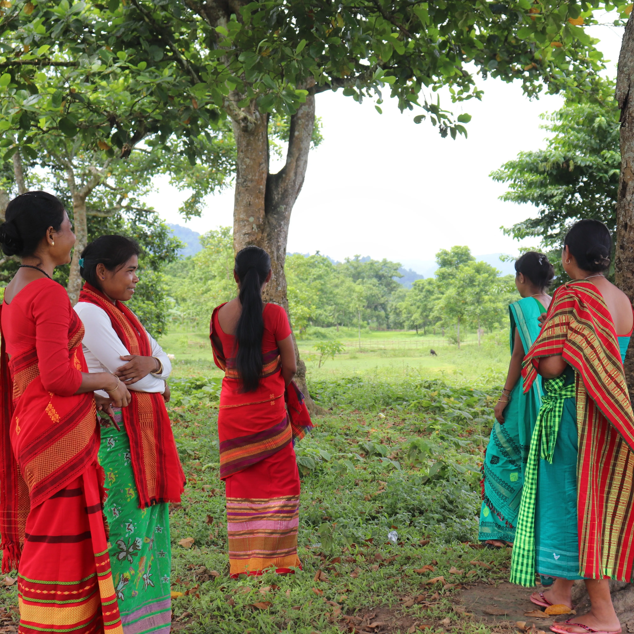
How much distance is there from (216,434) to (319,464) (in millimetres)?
1905

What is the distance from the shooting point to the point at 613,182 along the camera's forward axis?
14.6 metres

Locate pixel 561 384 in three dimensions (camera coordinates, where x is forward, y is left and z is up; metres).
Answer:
(2.91, -1.25, -0.34)

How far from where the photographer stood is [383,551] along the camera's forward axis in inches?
149

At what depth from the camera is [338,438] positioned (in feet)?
21.3

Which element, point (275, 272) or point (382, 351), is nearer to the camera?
point (275, 272)

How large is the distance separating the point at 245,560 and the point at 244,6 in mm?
3657

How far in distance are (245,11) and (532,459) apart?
3408 mm

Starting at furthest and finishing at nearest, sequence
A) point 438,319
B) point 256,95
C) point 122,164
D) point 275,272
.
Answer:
point 438,319 → point 122,164 → point 275,272 → point 256,95

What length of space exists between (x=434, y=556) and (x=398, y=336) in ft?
180

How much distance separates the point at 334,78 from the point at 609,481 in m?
5.81

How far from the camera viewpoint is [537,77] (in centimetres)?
682

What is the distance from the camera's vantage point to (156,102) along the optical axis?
19.2 feet

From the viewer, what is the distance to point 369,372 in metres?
15.9

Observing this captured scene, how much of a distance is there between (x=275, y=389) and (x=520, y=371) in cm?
162

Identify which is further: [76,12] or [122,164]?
[122,164]

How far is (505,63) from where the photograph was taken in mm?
6164

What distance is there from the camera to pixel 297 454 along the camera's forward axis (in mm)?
5520

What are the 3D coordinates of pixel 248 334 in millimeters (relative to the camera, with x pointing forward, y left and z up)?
(3547, 429, -113)

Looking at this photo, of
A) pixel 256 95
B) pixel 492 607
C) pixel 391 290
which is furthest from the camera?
pixel 391 290

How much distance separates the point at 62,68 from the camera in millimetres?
7723

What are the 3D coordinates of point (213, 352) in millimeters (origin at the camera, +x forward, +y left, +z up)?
(3695, 673, -231)

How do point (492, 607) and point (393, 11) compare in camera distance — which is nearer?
point (492, 607)
